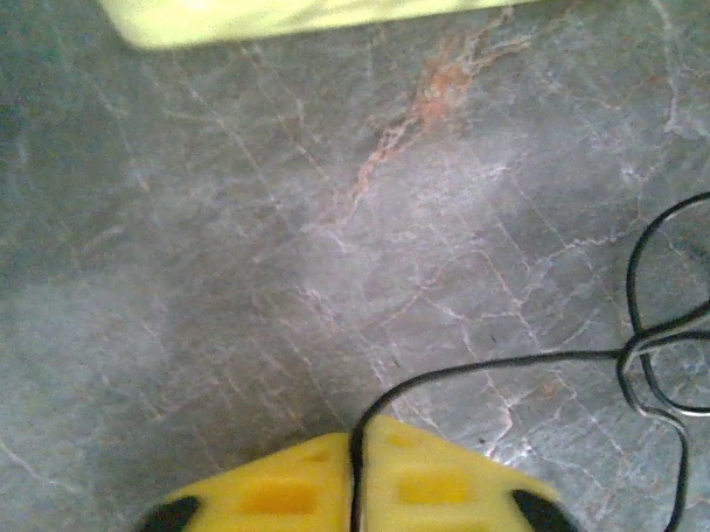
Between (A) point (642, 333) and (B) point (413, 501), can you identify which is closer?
(B) point (413, 501)

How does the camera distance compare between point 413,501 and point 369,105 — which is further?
point 369,105

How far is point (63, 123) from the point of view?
80 mm

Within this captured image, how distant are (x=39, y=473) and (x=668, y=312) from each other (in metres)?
0.143

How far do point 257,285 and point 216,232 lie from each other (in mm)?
13

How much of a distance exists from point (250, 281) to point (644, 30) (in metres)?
0.110

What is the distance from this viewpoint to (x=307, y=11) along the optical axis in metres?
0.078

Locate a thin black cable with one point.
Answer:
(508, 362)

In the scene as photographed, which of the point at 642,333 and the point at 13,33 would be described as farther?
the point at 642,333

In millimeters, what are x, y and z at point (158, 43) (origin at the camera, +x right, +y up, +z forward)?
(-34, 38, 78)

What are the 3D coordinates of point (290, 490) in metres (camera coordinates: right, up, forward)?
(-0.010, -0.035, 0.071)

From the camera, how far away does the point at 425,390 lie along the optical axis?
0.100 m

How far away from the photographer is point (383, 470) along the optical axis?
6.9 cm

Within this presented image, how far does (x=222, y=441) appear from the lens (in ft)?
0.292

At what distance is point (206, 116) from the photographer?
8.6 centimetres

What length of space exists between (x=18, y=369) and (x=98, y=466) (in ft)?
0.074

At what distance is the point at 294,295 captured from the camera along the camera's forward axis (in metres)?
0.092

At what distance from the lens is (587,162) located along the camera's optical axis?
0.108 m
